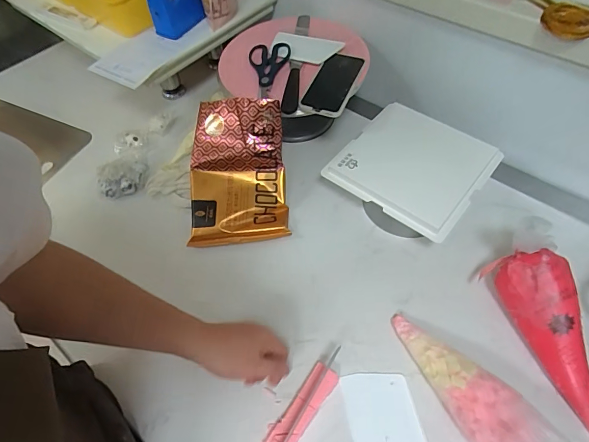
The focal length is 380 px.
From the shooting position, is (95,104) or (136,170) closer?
(136,170)

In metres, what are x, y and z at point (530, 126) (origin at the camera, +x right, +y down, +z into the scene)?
(0.443, -0.179, 0.715)

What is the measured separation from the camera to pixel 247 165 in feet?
2.31

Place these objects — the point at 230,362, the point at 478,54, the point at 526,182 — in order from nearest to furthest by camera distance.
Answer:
1. the point at 230,362
2. the point at 478,54
3. the point at 526,182

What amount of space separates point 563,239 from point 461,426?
363mm

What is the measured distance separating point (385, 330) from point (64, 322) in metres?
0.43

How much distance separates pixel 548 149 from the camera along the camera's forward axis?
0.73 metres

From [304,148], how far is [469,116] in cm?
34.8

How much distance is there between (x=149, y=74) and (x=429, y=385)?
711mm

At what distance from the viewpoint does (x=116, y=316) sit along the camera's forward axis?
0.42 metres

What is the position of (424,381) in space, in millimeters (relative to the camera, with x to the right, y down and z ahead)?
(184, 228, 539)

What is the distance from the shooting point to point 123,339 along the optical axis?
1.401 feet

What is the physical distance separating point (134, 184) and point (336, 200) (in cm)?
40.5

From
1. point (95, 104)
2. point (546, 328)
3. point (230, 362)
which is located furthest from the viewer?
point (95, 104)

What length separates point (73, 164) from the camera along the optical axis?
0.82m

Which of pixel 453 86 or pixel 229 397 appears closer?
pixel 229 397

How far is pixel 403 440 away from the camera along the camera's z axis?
50.5 centimetres

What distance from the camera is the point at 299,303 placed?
24.66 inches

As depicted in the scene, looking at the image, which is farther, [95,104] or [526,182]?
[95,104]

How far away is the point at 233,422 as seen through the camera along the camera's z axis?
0.53m

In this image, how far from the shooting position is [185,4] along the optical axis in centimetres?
79.8

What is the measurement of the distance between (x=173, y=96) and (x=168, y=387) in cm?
68.7

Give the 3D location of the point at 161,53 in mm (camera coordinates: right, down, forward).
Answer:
(-274, -346, 785)
